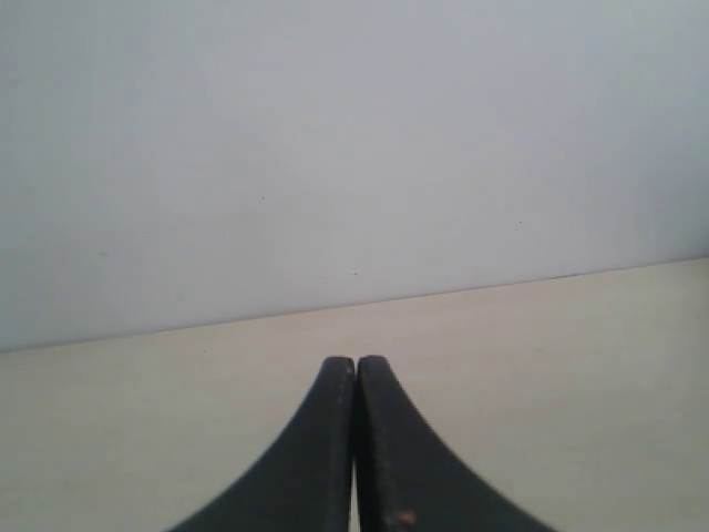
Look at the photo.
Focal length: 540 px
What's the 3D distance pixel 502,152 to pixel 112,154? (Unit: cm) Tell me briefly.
44.8 centimeters
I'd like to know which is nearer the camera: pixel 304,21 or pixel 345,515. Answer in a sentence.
Pixel 345,515 is closer to the camera.
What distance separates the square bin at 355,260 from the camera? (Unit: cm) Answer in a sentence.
I don't see the square bin anywhere in the frame.
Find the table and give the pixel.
576,367
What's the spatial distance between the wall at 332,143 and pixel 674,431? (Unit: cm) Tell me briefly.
Close to 42.3 centimeters.
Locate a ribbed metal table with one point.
This image doesn't seem to have a ribbed metal table in it.
